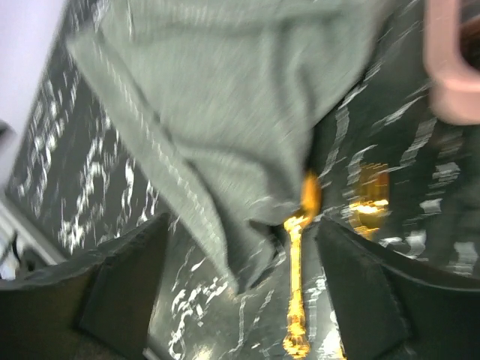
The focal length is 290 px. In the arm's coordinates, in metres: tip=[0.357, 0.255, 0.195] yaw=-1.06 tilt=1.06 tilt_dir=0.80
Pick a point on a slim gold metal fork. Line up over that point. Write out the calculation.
Slim gold metal fork: pixel (295, 344)
Where the gripper would land: (320, 219)
Gap right in the picture: about -0.031 m
Gap up in the picture: about -0.131 m
Picture right, in the arm's axes = (cos(yaw), sin(yaw)) = (cos(-1.06), sin(-1.06)) = (0.489, -0.872)
Picture up, in the arm's axes = (-sin(yaw), cos(yaw)) = (0.872, 0.489)
Move = gap right * picture right + gap up * picture up = -0.031 * (0.489, -0.872) + (-0.131) * (0.872, 0.489) = (-0.129, -0.037) m
New position = tip + move = (0.357, 0.255) + (-0.129, -0.037) = (0.228, 0.218) m
Length of the move = sqrt((-0.129)^2 + (-0.037)^2) = 0.134 m
Lined up before the move (within 0.02 m)? 0.134 >= 0.02, so no
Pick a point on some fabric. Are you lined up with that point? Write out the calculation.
Fabric: pixel (214, 89)
Where the gripper would land: (320, 219)
Gap right in the picture: about -0.128 m
Gap up in the picture: about 0.168 m
Picture right, in the arm's axes = (cos(yaw), sin(yaw)) = (cos(-1.06), sin(-1.06)) = (0.489, -0.872)
Picture up, in the arm's axes = (-sin(yaw), cos(yaw)) = (0.872, 0.489)
Move = gap right * picture right + gap up * picture up = -0.128 * (0.489, -0.872) + 0.168 * (0.872, 0.489) = (0.084, 0.194) m
New position = tip + move = (0.357, 0.255) + (0.084, 0.194) = (0.441, 0.449) m
Length of the move = sqrt(0.084^2 + 0.194^2) = 0.211 m
Lined up (within 0.02 m)? 0.211 >= 0.02, so no
